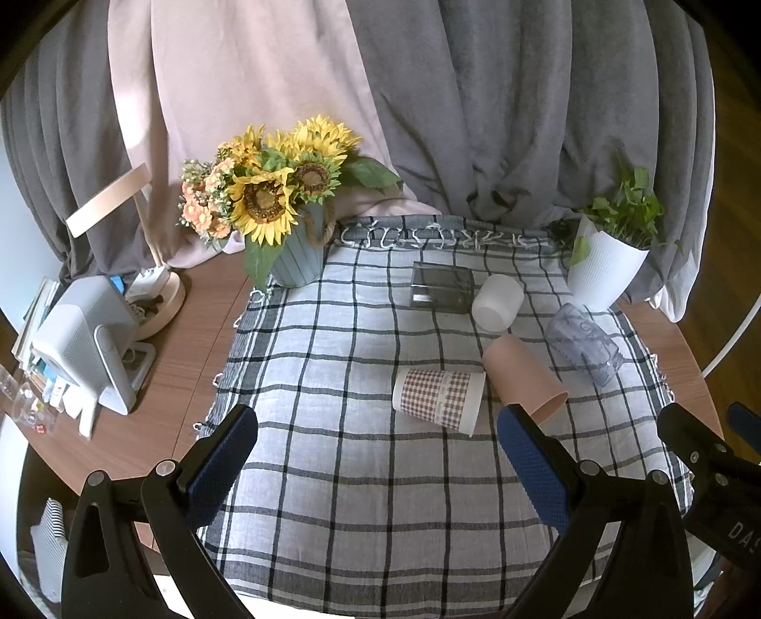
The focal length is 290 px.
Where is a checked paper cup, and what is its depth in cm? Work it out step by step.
Position in the image: (437, 396)
Edges: (432, 423), (442, 371)
Apparent size = √((442 − 432)² + (423 − 371)²) = 53 px
Physical size ≈ 5.7 cm
Depth = focal length × physical size ÷ apparent size = 290 × 5.7 ÷ 53 = 31.2 cm
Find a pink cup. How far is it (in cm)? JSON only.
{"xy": [525, 377], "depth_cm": 28.7}
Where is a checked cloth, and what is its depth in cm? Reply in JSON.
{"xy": [361, 476], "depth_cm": 28.6}
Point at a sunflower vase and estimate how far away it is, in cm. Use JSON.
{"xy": [295, 252], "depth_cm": 43.5}
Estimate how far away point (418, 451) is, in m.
0.303
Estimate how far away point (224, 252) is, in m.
0.614
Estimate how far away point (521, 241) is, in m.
0.540
